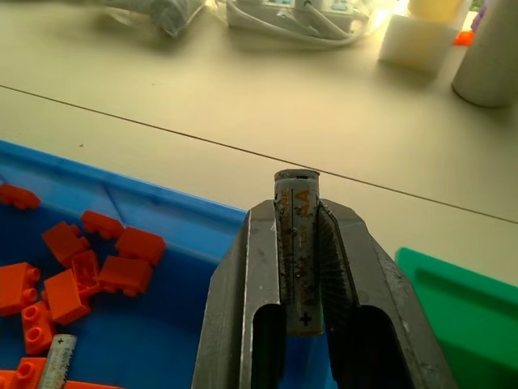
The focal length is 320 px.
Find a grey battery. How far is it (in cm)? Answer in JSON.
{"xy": [295, 200], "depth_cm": 9.0}
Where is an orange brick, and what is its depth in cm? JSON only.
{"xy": [19, 277], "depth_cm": 20.8}
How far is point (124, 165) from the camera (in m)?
0.288
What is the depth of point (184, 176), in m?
0.284
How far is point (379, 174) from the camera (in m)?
0.298
